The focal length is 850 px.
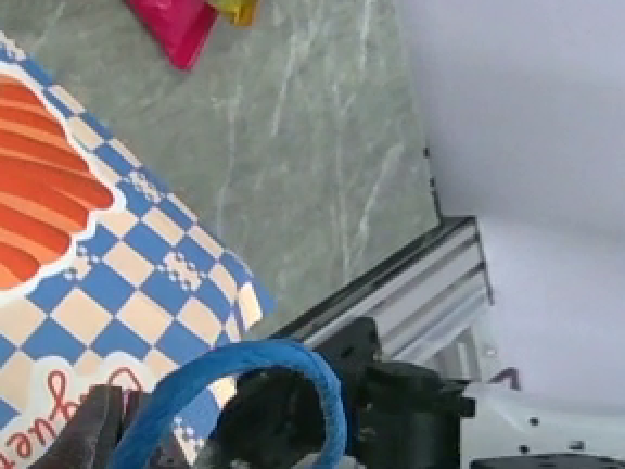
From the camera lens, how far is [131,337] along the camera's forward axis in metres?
0.20

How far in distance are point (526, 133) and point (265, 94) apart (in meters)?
0.28

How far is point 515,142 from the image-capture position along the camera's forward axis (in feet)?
2.67

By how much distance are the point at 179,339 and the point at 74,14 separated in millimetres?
357

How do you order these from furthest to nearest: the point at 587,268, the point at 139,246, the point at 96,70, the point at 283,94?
the point at 587,268
the point at 283,94
the point at 96,70
the point at 139,246

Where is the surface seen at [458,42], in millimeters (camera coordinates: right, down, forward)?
(126, -170, 807)

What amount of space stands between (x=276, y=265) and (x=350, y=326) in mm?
98

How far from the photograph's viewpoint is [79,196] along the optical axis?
0.22m

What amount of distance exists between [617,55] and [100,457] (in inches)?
27.52

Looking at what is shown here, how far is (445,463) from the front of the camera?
0.54 metres

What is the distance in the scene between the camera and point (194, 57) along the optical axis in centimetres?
55.7

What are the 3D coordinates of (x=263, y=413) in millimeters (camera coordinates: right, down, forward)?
(-36, 129, 609)

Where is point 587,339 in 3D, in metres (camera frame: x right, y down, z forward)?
(0.253, 0.100, 0.844)

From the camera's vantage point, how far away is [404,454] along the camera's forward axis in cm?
54.5

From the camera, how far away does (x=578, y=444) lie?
1.682 ft

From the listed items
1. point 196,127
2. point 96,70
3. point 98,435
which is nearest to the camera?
point 98,435

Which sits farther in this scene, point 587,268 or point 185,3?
point 587,268

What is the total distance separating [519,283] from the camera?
86.5 centimetres

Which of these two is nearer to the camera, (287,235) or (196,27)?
(196,27)

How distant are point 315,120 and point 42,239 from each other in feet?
1.62

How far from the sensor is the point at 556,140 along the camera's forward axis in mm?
790

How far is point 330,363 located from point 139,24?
11.82 inches

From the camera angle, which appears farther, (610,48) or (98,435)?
(610,48)
